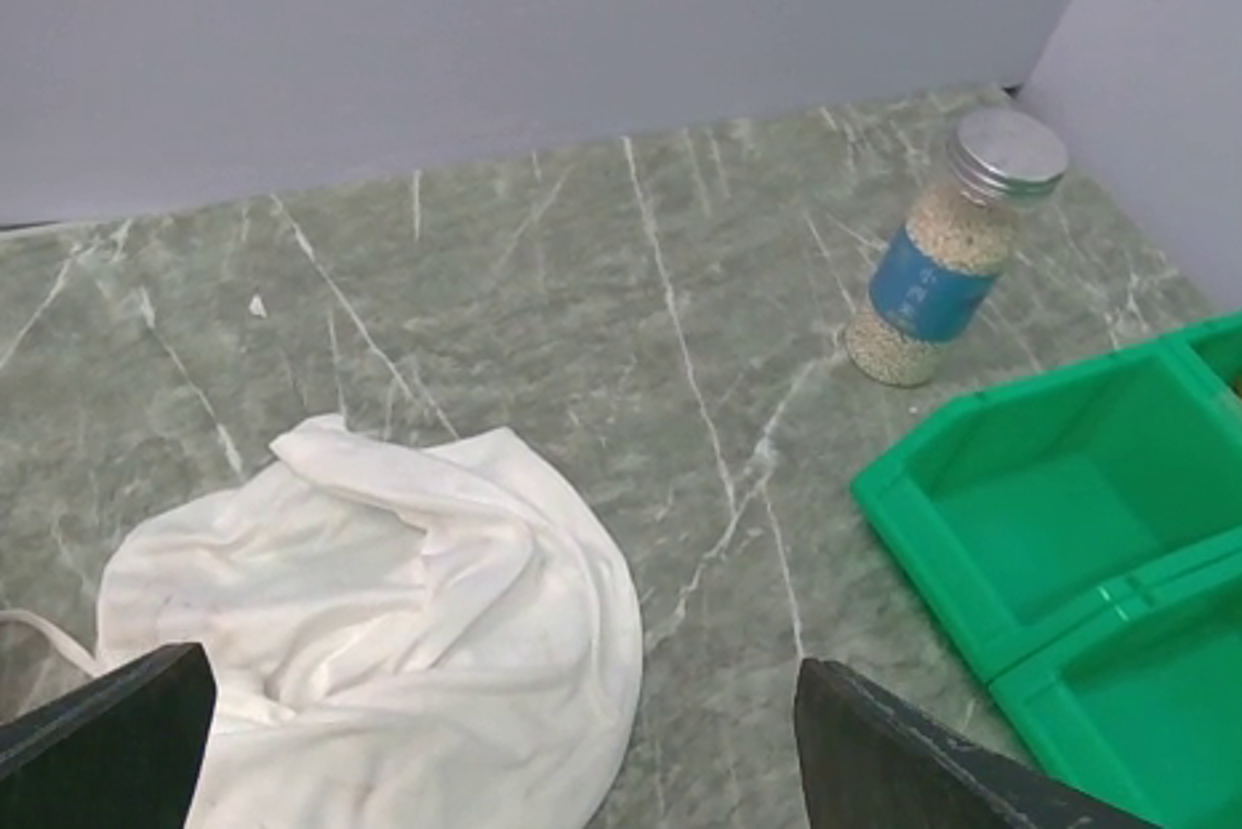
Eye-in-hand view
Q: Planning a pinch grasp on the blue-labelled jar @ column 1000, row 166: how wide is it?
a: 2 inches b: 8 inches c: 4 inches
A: a
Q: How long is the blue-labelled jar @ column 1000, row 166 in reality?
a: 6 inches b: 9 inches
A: a
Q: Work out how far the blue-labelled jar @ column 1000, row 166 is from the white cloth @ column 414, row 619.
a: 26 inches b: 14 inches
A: b
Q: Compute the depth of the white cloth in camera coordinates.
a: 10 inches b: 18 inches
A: b
